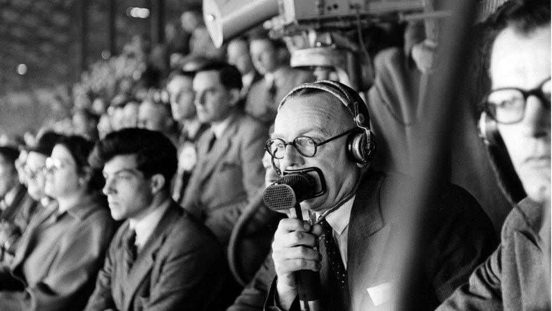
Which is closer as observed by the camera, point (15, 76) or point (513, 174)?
point (513, 174)

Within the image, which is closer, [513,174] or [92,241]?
[513,174]

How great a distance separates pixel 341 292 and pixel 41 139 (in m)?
2.38

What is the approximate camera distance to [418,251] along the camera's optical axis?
1.40 meters

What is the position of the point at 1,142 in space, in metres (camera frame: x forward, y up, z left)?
(5.54, 0.11, 2.24)

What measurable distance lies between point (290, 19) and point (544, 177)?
2.93 ft

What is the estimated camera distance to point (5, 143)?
5.27m

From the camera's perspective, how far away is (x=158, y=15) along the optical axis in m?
7.53

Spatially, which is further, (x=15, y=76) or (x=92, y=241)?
(x=15, y=76)

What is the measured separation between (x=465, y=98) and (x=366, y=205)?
11.9 inches

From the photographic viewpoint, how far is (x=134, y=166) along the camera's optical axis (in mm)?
2348

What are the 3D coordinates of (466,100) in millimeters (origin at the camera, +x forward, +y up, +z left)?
(1375, 111, -387)

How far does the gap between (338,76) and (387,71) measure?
0.47ft

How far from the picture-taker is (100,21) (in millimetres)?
12531

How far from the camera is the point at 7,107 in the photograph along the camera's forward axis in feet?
38.6

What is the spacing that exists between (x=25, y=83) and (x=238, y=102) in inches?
451

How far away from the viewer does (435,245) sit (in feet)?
4.60

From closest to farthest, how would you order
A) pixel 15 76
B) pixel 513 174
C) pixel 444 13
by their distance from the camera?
pixel 513 174, pixel 444 13, pixel 15 76

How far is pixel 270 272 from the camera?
173cm

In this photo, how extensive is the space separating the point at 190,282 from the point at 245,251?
25 cm

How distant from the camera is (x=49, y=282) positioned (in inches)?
101

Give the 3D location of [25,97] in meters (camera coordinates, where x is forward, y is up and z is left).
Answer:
(12.53, 1.08, 4.63)

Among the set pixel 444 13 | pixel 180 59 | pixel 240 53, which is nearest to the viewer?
pixel 444 13
